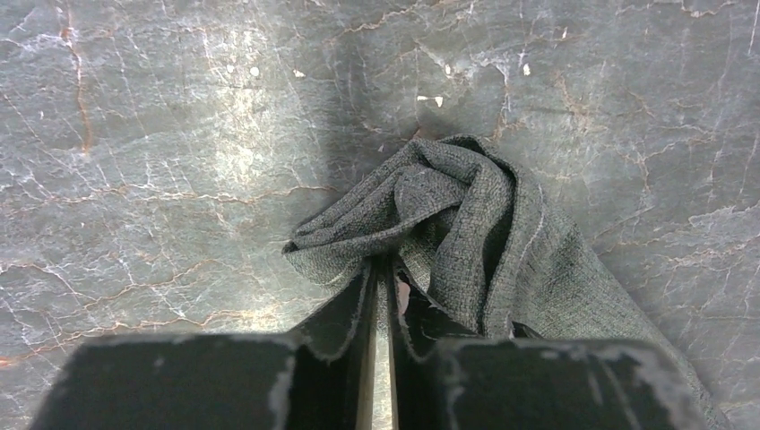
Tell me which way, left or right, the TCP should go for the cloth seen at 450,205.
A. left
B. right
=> B.
